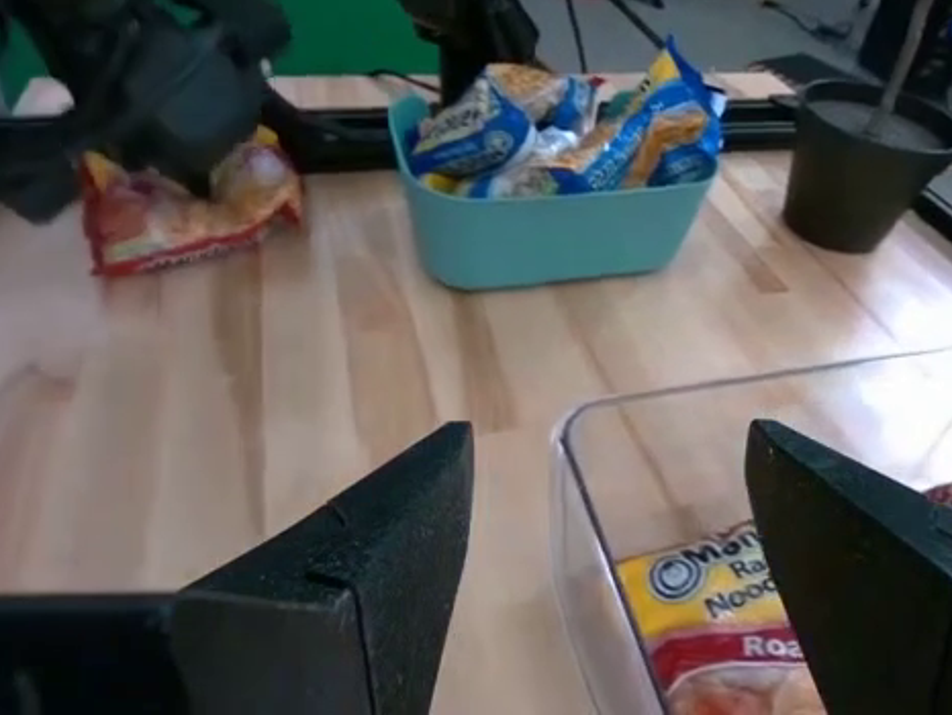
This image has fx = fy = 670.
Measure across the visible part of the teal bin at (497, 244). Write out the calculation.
Physical size ≈ 18.4 cm
Edge pixels: (403, 183), (673, 258)
Size in the image = sqrt((673 - 403)^2 + (258 - 183)^2) = 280 px
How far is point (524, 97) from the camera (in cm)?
41.1
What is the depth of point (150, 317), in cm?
37.8
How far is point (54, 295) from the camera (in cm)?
38.3
